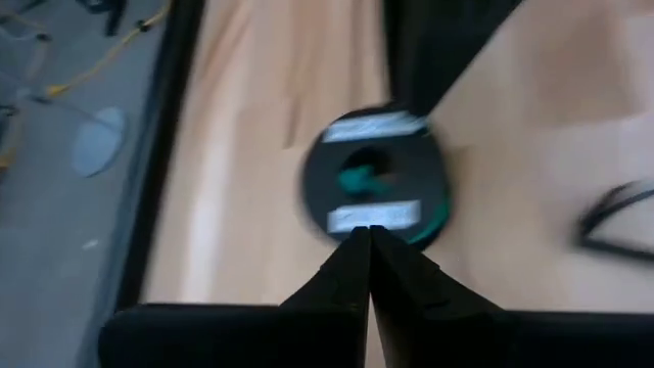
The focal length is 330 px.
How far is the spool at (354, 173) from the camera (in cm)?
14.7
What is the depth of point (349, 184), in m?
0.146
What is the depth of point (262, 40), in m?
0.253
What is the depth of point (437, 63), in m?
0.117
